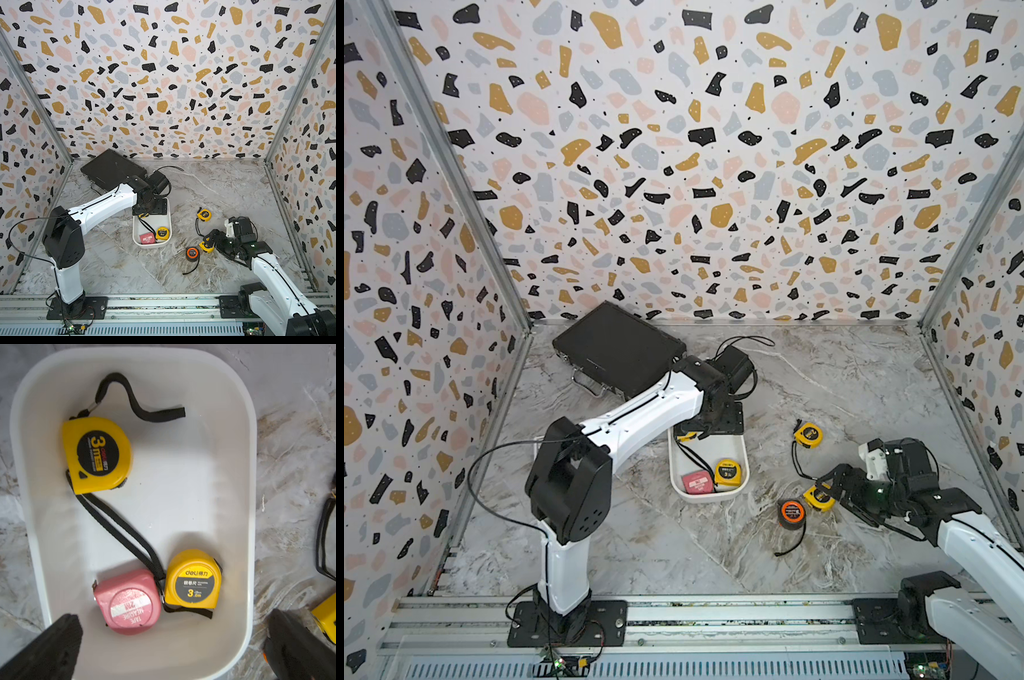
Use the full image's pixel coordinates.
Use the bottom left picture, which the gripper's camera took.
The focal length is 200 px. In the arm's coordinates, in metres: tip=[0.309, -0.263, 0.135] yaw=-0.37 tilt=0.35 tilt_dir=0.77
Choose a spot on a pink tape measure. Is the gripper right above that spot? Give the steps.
Pink tape measure: pixel (128, 606)
Going straight down, the gripper lands at: (158, 542)
Error right in the image: about -0.032 m
Error up in the image: about -0.054 m
Image right, in the arm's axes = (cos(yaw), sin(yaw)) = (cos(-0.37), sin(-0.37)) = (0.932, -0.362)
Image up, in the arm's axes = (-sin(yaw), cos(yaw)) = (0.362, 0.932)
Move = error right * image right + error up * image up = -0.032 * (0.932, -0.362) + (-0.054) * (0.362, 0.932) = (-0.049, -0.039) m
Target = tip + move = (0.309, -0.263) + (-0.049, -0.039) = (0.260, -0.302) m
Distance to move = sqrt((-0.049)^2 + (-0.039)^2) = 0.063 m
Lined up (within 0.02 m)? 0.063 >= 0.02, so no
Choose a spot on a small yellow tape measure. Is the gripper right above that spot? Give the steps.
Small yellow tape measure: pixel (192, 578)
Going straight down, the gripper lands at: (158, 542)
Error right in the image: about 0.031 m
Error up in the image: about -0.027 m
Image right, in the arm's axes = (cos(yaw), sin(yaw)) = (cos(-0.37), sin(-0.37)) = (0.932, -0.362)
Image up, in the arm's axes = (-sin(yaw), cos(yaw)) = (0.362, 0.932)
Move = error right * image right + error up * image up = 0.031 * (0.932, -0.362) + (-0.027) * (0.362, 0.932) = (0.019, -0.036) m
Target = tip + move = (0.309, -0.263) + (0.019, -0.036) = (0.328, -0.299) m
Distance to move = sqrt(0.019^2 + (-0.036)^2) = 0.041 m
Lined up (within 0.02 m)? 0.041 >= 0.02, so no
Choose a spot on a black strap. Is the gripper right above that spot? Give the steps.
Black strap: pixel (115, 530)
Going straight down, the gripper lands at: (158, 542)
Error right in the image: about -0.043 m
Error up in the image: about 0.014 m
Image right, in the arm's axes = (cos(yaw), sin(yaw)) = (cos(-0.37), sin(-0.37)) = (0.932, -0.362)
Image up, in the arm's axes = (-sin(yaw), cos(yaw)) = (0.362, 0.932)
Move = error right * image right + error up * image up = -0.043 * (0.932, -0.362) + 0.014 * (0.362, 0.932) = (-0.035, 0.029) m
Target = tip + move = (0.309, -0.263) + (-0.035, 0.029) = (0.274, -0.234) m
Distance to move = sqrt((-0.035)^2 + 0.029^2) = 0.045 m
Lined up (within 0.02 m)? 0.045 >= 0.02, so no
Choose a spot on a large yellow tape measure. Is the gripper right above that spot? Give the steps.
Large yellow tape measure: pixel (97, 454)
Going straight down, the gripper lands at: (158, 542)
Error right in the image: about -0.051 m
Error up in the image: about 0.083 m
Image right, in the arm's axes = (cos(yaw), sin(yaw)) = (cos(-0.37), sin(-0.37)) = (0.932, -0.362)
Image up, in the arm's axes = (-sin(yaw), cos(yaw)) = (0.362, 0.932)
Move = error right * image right + error up * image up = -0.051 * (0.932, -0.362) + 0.083 * (0.362, 0.932) = (-0.017, 0.096) m
Target = tip + move = (0.309, -0.263) + (-0.017, 0.096) = (0.292, -0.167) m
Distance to move = sqrt((-0.017)^2 + 0.096^2) = 0.097 m
Lined up (within 0.02 m)? 0.097 >= 0.02, so no
